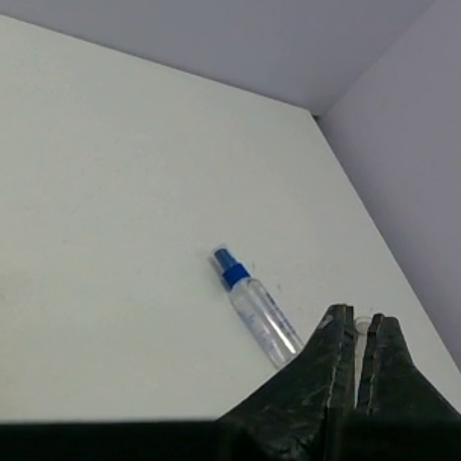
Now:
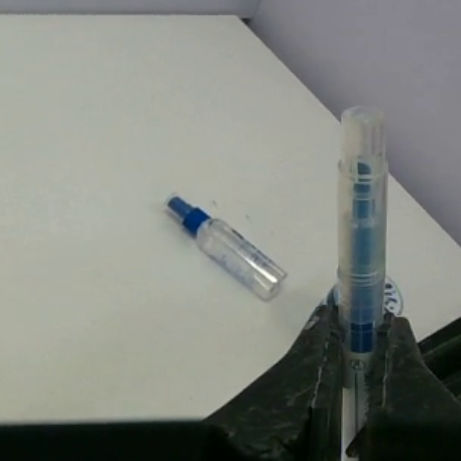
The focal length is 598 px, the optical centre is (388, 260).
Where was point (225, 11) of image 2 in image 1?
[299, 104]
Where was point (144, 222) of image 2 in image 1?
[189, 263]
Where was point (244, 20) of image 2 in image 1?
[315, 117]
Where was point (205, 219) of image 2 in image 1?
[245, 276]
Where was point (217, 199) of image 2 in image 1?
[256, 262]
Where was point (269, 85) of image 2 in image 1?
[323, 177]
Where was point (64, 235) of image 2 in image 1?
[116, 253]
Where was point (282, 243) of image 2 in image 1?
[305, 320]
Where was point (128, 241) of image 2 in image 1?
[170, 276]
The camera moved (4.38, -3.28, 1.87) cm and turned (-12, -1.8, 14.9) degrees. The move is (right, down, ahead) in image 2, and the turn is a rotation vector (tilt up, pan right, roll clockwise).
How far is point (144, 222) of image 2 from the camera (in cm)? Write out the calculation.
In image 1: (189, 263)
Lens distortion: small
Corrected for the turn = (189, 263) rotated by (12, 1.8, -14.9) degrees = (198, 187)
Disparity in x = 198 - 144 = 54 px
Pixels from centre = 198 - 388 = -190 px
Depth = (focal length · move right - pixels from centre · move ahead) / disparity = (598 · 4.38 - (-190) · 1.87) / 54 = (2619.24 - (-355.3)) / 54 = 2974.54 / 54 = 55.1 cm
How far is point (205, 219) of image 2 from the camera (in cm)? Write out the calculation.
In image 1: (245, 276)
Lens distortion: small
Corrected for the turn = (245, 276) rotated by (12, 1.8, -14.9) degrees = (256, 186)
Disparity in x = 256 - 205 = 51 px
Pixels from centre = 256 - 388 = -132 px
Depth = (focal length · move right - pixels from centre · move ahead) / disparity = (598 · 4.38 - (-132) · 1.87) / 51 = (2619.24 - (-246.84)) / 51 = 2866.08 / 51 = 56.2 cm
